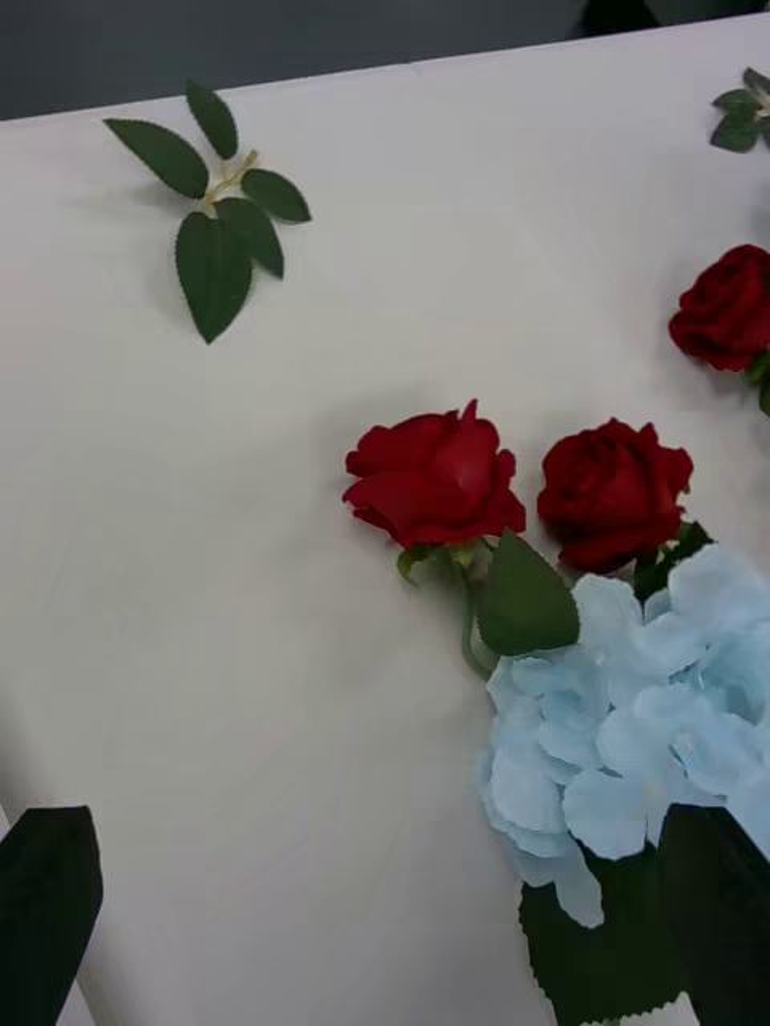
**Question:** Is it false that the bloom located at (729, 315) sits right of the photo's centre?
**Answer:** no

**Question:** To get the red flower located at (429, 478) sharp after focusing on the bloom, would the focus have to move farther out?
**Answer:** no

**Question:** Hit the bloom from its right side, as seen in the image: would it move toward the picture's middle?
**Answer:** yes

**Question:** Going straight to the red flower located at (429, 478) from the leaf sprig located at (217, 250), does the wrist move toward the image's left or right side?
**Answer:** right

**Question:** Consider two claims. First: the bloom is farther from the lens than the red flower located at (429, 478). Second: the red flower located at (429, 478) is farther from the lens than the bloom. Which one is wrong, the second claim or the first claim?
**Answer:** the second claim

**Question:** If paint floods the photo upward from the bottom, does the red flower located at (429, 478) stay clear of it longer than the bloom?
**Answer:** no

